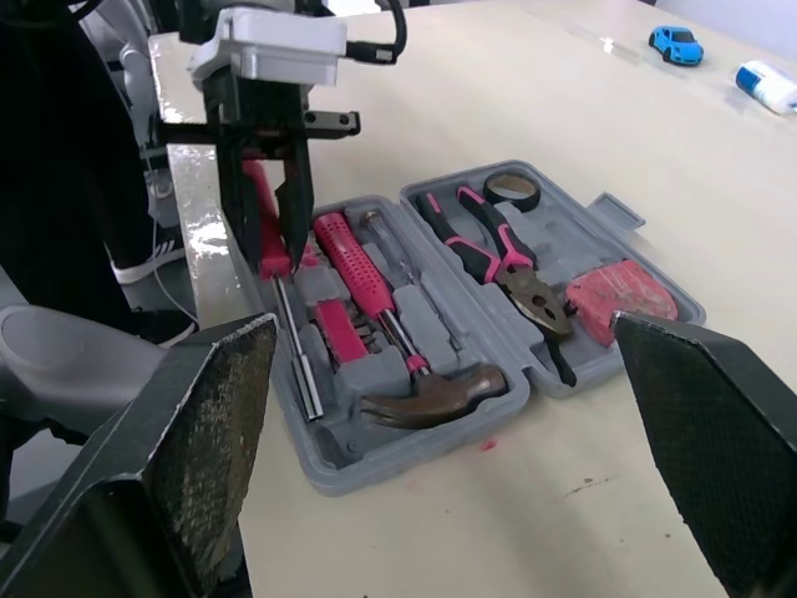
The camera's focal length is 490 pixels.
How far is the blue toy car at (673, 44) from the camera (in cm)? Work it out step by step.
Actual span ≈ 7.4 cm
Edges: (649, 40), (703, 49)
Span in pixels = sqrt((703 - 649)^2 + (49 - 40)^2) = 55 px
Depth = focal length * actual span / span in pixels = 490 * 7.4 / 55 = 65.9 cm
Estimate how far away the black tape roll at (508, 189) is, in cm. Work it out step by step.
Actual span ≈ 4.4 cm
Edges: (484, 183), (540, 197)
Span in pixels = sqrt((540 - 484)^2 + (197 - 183)^2) = 58 px
Depth = focal length * actual span / span in pixels = 490 * 4.4 / 58 = 37.2 cm
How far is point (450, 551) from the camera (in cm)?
20.4
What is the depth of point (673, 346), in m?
0.08
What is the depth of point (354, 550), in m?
0.20
